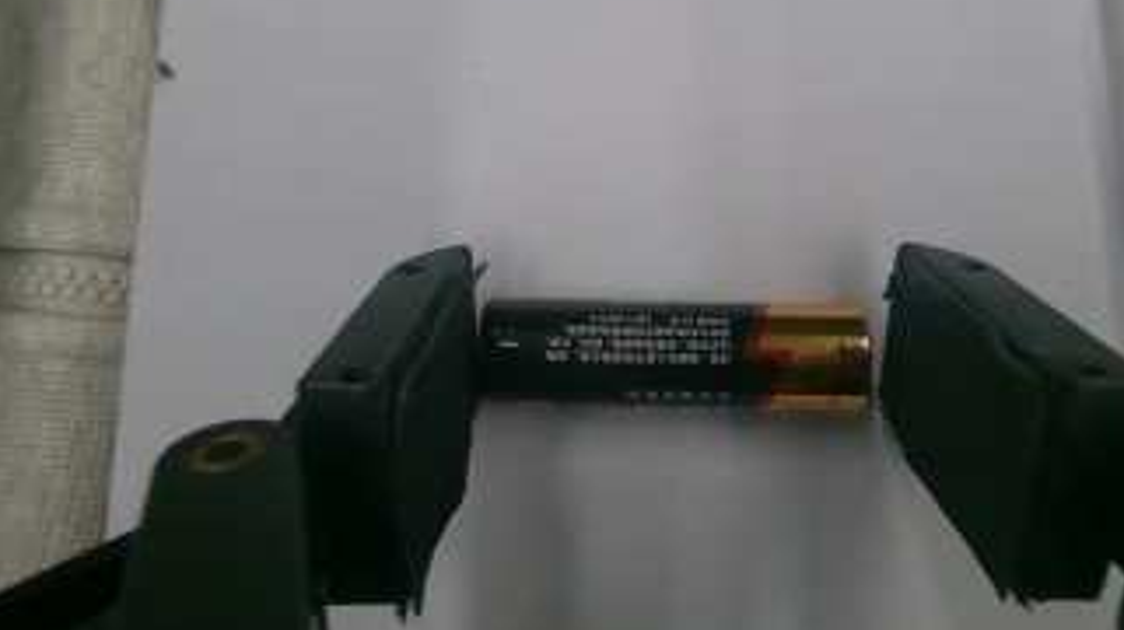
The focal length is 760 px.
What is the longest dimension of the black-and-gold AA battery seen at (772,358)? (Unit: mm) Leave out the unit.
49
